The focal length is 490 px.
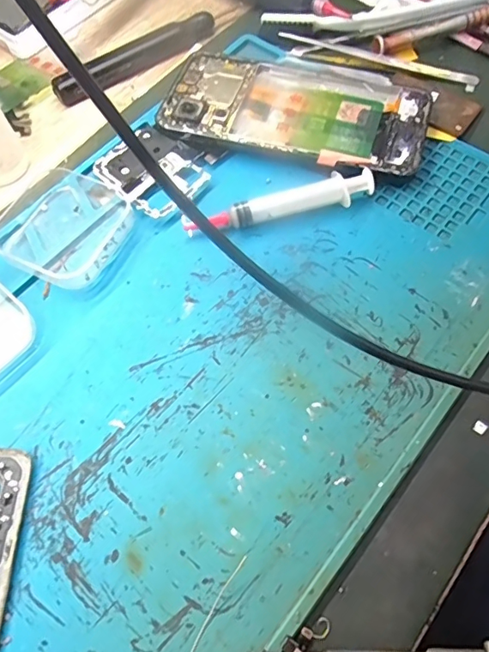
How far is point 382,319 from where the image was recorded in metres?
0.245

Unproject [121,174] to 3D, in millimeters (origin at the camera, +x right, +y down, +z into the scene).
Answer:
(-73, -90, 290)

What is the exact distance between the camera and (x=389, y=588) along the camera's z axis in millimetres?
195

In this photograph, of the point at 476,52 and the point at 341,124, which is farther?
the point at 476,52

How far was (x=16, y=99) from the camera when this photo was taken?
1.096ft

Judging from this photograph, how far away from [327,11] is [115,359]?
28.3 centimetres

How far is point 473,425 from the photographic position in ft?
0.726

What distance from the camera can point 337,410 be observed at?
8.91 inches

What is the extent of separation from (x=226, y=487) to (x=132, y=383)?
2.67 inches

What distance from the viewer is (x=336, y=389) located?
23.1 cm

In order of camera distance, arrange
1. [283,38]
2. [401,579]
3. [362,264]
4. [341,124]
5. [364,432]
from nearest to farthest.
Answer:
[401,579], [364,432], [362,264], [341,124], [283,38]

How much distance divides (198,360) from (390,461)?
0.330ft

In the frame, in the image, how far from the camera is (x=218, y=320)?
0.250m

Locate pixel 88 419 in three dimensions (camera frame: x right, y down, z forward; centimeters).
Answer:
(-7.4, 4.4, 23.0)

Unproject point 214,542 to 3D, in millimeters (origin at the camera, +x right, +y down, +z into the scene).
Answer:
(-13, 91, 204)

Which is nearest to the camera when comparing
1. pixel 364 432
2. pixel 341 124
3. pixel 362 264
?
pixel 364 432

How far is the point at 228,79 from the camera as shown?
0.313 m

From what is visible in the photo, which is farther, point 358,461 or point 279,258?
point 279,258

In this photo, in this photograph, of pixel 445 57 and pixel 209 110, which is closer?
pixel 209 110

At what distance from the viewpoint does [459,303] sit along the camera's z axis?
247 mm

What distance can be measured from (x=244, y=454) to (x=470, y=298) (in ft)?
0.454

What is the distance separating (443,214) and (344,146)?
70mm

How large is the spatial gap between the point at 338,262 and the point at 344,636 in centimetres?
17.1
